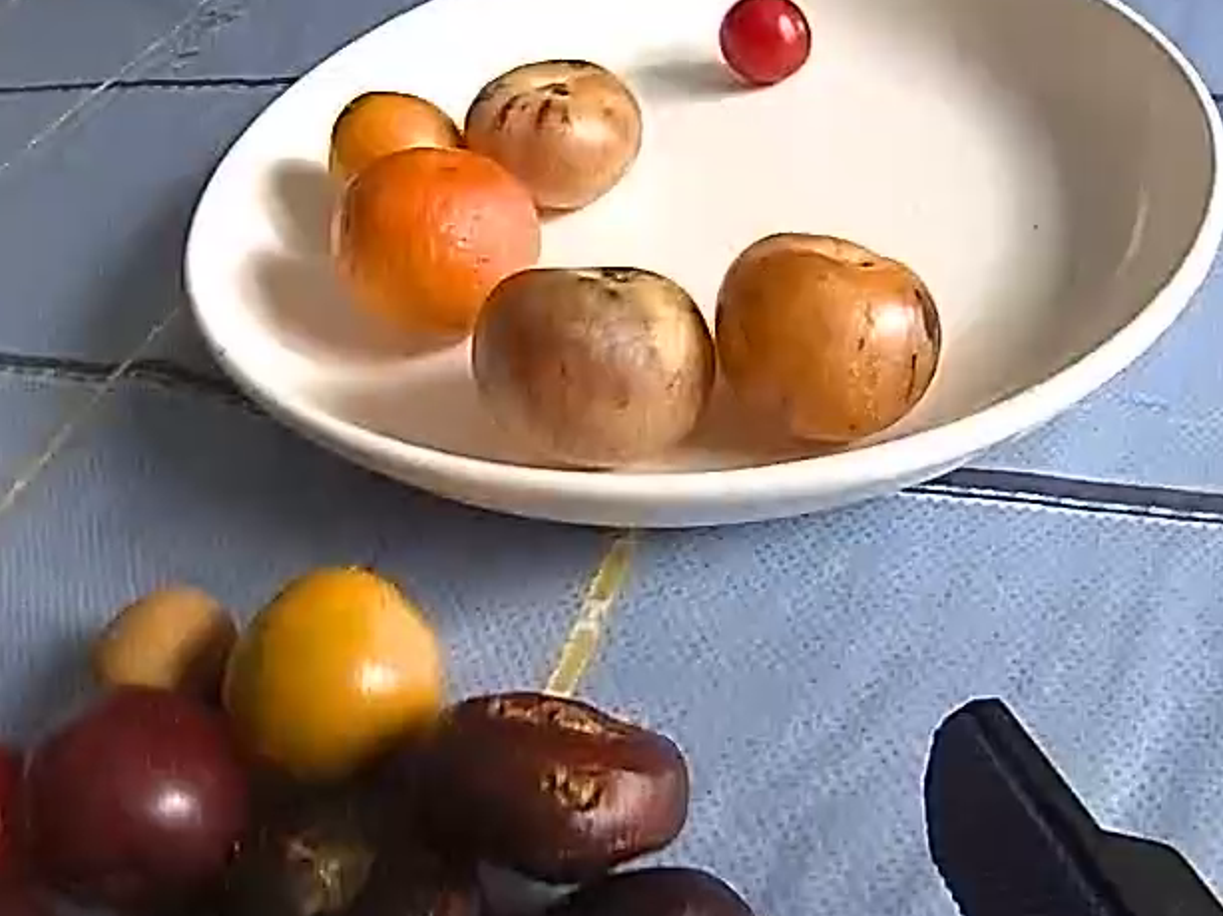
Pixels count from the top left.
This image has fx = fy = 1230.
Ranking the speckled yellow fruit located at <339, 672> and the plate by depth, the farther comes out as the plate.
